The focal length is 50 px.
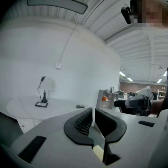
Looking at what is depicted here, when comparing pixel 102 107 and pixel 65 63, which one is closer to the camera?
pixel 65 63

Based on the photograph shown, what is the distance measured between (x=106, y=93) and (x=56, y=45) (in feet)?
5.542

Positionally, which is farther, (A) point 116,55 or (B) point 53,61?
(A) point 116,55

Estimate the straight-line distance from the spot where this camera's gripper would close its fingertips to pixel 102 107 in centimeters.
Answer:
151.8

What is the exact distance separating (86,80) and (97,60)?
0.610 m

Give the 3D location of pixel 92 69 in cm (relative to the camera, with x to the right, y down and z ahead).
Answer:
(18.1, -34.9, 111.1)

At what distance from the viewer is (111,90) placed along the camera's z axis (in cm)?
140.8

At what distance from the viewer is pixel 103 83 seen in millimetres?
1286

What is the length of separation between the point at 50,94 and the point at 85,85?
2.319ft

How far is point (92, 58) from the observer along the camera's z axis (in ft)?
3.567

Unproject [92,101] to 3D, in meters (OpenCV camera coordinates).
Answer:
(0.202, 0.450, 1.185)

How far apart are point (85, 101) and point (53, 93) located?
67.0 cm

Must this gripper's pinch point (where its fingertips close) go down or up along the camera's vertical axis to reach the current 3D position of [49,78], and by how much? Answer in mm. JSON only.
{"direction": "up", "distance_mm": 129}

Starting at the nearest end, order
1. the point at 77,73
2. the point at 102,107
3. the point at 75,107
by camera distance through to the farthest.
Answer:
the point at 75,107 → the point at 77,73 → the point at 102,107

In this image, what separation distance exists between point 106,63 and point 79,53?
2.714 feet

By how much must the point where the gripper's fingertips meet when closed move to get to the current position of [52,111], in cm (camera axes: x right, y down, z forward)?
(-39.7, 25.1, 38.7)

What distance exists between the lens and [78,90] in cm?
102.3

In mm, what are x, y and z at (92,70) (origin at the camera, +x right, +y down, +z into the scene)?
(182, -310, 1114)

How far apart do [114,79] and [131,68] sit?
79.57 inches

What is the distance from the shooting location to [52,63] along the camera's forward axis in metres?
0.792

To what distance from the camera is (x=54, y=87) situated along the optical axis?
33.10 inches

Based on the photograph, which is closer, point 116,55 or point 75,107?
point 75,107

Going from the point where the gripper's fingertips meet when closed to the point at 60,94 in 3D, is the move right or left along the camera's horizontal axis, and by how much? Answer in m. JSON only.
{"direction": "left", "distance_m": 0.458}

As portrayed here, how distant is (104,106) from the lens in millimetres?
1397

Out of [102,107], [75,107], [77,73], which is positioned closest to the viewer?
[75,107]

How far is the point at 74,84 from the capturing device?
3.215 ft

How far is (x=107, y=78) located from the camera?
1.347 meters
